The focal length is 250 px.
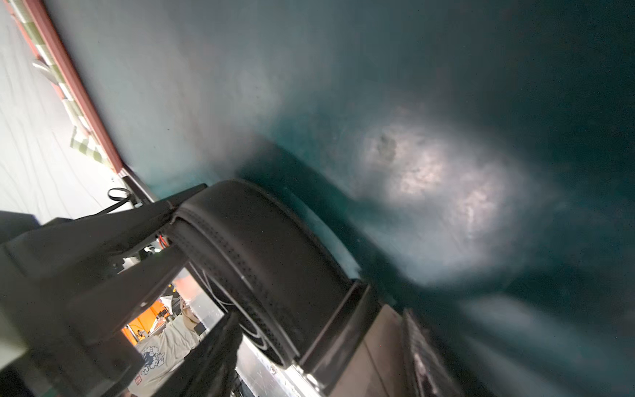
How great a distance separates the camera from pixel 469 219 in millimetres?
73

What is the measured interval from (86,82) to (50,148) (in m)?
0.35

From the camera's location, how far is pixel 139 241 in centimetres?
14.7

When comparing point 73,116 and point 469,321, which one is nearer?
point 469,321

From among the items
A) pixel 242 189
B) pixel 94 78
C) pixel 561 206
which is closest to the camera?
pixel 561 206

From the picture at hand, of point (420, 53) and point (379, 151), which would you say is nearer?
point (420, 53)

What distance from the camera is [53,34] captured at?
0.30 m

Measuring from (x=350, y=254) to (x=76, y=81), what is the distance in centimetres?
45.6

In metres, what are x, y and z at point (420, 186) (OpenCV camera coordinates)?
(0.032, -0.004, 0.078)

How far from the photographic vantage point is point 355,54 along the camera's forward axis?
0.07 metres

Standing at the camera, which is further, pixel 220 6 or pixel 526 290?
pixel 220 6

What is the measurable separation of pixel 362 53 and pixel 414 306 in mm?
91

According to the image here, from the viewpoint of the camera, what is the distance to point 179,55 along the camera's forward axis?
13.3cm

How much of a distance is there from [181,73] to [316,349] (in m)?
0.15

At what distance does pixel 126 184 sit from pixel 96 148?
9.7 cm

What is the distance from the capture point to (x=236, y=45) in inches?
3.99

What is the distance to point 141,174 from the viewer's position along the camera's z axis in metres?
0.36

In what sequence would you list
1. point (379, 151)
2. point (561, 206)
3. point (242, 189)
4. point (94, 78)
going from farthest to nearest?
point (94, 78), point (242, 189), point (379, 151), point (561, 206)

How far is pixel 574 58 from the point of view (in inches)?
1.81

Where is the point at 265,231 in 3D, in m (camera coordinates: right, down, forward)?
(-0.023, 0.013, 0.108)

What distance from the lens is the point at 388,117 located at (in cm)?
7.4

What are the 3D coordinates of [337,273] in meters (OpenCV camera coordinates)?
(0.009, 0.031, 0.110)
